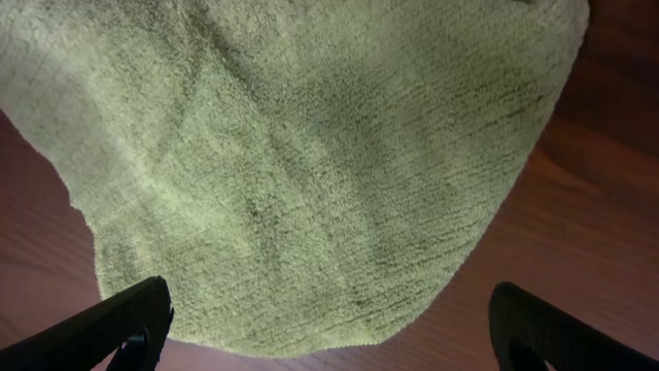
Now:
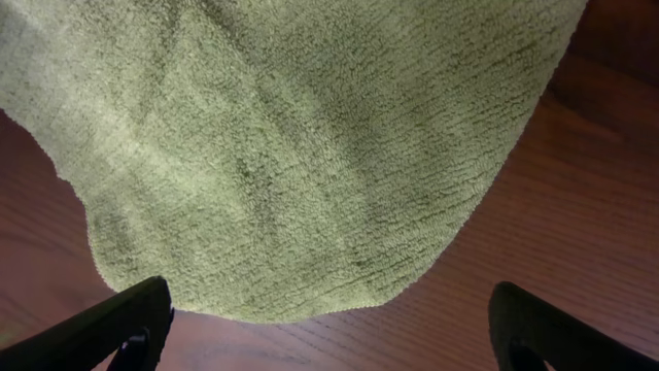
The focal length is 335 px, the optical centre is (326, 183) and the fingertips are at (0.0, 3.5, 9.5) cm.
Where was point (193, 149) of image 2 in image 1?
[205, 188]
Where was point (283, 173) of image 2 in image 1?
[289, 213]
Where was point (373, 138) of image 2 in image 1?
[375, 184]
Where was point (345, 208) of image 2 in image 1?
[347, 248]
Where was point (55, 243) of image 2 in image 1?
[60, 269]
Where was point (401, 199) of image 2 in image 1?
[400, 242]
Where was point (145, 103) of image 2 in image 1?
[163, 144]
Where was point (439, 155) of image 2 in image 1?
[436, 203]
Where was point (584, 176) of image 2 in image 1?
[571, 227]
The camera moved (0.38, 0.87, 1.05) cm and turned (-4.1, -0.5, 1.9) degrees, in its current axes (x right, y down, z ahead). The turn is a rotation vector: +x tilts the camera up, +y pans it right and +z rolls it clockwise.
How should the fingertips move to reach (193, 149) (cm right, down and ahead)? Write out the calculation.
Match in image 1: (205, 188)
Lens distortion: small
Corrected for the turn = (205, 188) rotated by (4.1, 0.5, -1.9) degrees = (208, 168)
Shift in y = 168 - 149 = 19 px
Pixels from centre = 168 - 183 = -15 px
Depth = (focal length * move down - pixels from centre * move ahead) / shift = (335 * 0.87 - (-15) * 1.05) / 19 = (291.45 - (-15.75)) / 19 = 307.2 / 19 = 16.2 cm
Right of the camera = (x - centre x) * depth / focal length = (193 - 326) * 16.2 / 335 = -6.4 cm
Down from the camera = (y - centre y) * depth / focal length = (149 - 183) * 16.2 / 335 = -1.6 cm
Offset = (right, down, depth) - fingertips = (-6.4, -1.6, 16.2) - (0.0, 3.5, 9.5) = (-6.4, -5.1, 6.7) cm
Would closing now pinch that exact spot? no
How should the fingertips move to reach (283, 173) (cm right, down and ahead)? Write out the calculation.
Match in image 1: (289, 213)
Lens distortion: small
Corrected for the turn = (289, 213) rotated by (4.1, 0.5, -1.9) degrees = (293, 190)
Shift in y = 190 - 173 = 17 px
Pixels from centre = 190 - 183 = 7 px
Depth = (focal length * move down - pixels from centre * move ahead) / shift = (335 * 0.87 - 7 * 1.05) / 17 = (291.45 - 7.35) / 17 = 284.1 / 17 = 16.7 cm
Right of the camera = (x - centre x) * depth / focal length = (283 - 326) * 16.7 / 335 = -2.1 cm
Down from the camera = (y - centre y) * depth / focal length = (173 - 183) * 16.7 / 335 = -0.5 cm
Offset = (right, down, depth) - fingertips = (-2.1, -0.5, 16.7) - (0.0, 3.5, 9.5) = (-2.1, -4.0, 7.2) cm
Would closing now pinch that exact spot? no
